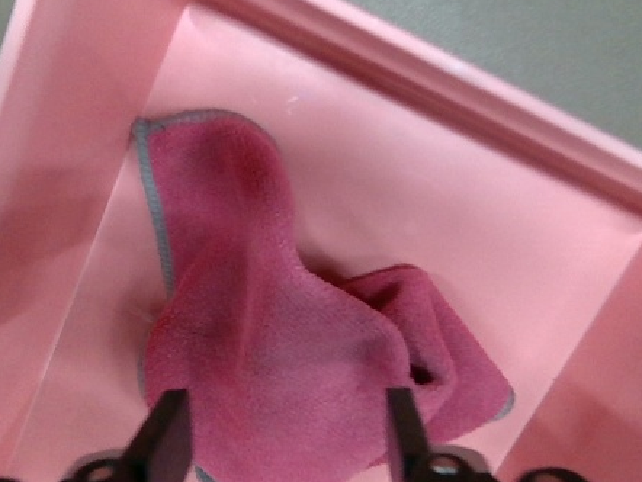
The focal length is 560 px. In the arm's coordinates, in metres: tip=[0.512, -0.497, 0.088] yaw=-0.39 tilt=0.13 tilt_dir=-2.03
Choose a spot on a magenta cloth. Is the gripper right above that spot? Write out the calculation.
Magenta cloth: pixel (281, 352)
Where the gripper would land: (297, 334)
Offset right in the image ≈ -0.006 m
Offset up in the image ≈ -0.007 m
Image right, in the arm's axes = (cos(yaw), sin(yaw)) = (cos(-0.39), sin(-0.39)) = (0.925, -0.380)
Image up, in the arm's axes = (-sin(yaw), cos(yaw)) = (0.380, 0.925)
Move = offset right · image right + offset up · image up = -0.006 · (0.925, -0.380) + (-0.007) · (0.380, 0.925) = (-0.008, -0.004) m
Goal = tip + move = (0.512, -0.497) + (-0.008, -0.004) = (0.504, -0.501) m
Distance to move = √((-0.008)² + (-0.004)²) = 0.009 m
Lined up (within 0.02 m)? 0.009 < 0.02, so yes
